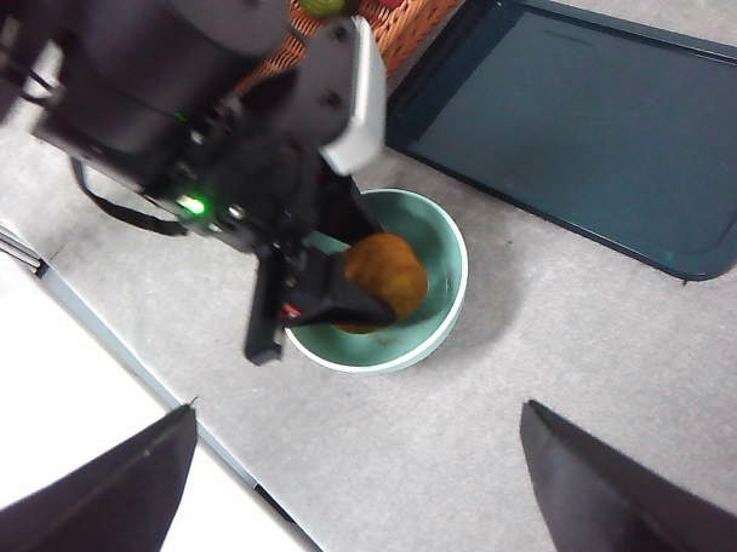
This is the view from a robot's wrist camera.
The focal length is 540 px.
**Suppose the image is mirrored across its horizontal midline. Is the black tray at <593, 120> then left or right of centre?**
Right.

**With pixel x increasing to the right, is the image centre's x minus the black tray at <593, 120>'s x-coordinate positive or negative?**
Negative.

